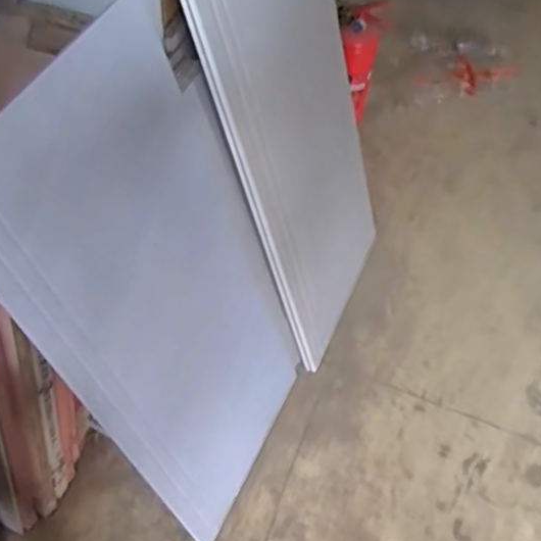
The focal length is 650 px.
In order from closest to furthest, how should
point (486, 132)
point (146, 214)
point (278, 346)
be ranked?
point (146, 214)
point (278, 346)
point (486, 132)

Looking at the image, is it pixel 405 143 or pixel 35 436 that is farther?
pixel 405 143

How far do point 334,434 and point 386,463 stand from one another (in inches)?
5.30

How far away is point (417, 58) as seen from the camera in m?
2.478

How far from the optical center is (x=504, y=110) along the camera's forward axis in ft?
7.446

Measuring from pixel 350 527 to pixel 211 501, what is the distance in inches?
12.33

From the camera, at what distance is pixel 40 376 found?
117.0cm

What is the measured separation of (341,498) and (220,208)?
73.6cm

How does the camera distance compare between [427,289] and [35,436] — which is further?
[427,289]

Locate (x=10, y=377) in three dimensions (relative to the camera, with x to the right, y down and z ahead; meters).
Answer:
(-0.462, 0.190, 1.100)

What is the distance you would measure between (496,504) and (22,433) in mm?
1072

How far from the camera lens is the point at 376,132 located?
88.08 inches

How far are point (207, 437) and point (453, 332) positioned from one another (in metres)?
0.760

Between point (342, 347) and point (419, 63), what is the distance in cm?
123.2

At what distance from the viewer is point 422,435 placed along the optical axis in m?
1.583

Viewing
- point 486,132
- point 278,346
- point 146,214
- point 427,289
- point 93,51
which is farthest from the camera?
point 486,132

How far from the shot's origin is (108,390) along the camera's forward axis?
1016 mm

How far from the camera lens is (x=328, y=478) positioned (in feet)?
4.993

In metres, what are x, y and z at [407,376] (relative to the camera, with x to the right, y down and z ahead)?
(0.338, 0.269, 1.698)

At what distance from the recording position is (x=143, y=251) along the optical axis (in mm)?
1057

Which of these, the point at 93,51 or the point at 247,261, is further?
the point at 247,261

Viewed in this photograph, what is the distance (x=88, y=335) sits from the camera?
3.186 feet

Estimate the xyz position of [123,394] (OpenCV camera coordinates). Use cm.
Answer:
(-24.9, 20.9, 106.0)
